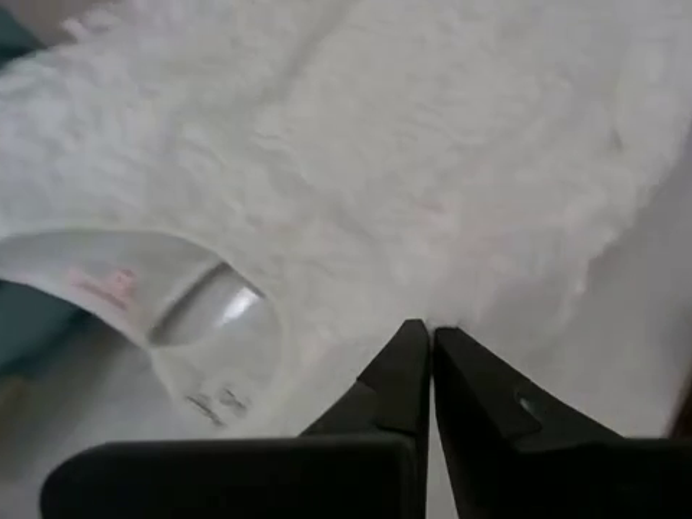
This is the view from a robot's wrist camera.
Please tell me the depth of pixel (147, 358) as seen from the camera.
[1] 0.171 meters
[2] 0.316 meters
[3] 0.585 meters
2
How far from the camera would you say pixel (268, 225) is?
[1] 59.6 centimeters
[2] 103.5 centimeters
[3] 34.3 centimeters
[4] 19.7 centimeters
3
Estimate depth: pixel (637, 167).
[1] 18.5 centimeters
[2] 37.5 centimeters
2
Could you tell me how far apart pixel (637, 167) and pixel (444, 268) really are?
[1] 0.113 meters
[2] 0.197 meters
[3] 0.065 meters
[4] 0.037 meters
2
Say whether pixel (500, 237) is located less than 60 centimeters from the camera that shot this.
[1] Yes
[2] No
1
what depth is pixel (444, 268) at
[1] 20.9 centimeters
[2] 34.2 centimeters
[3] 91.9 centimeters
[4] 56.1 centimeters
2
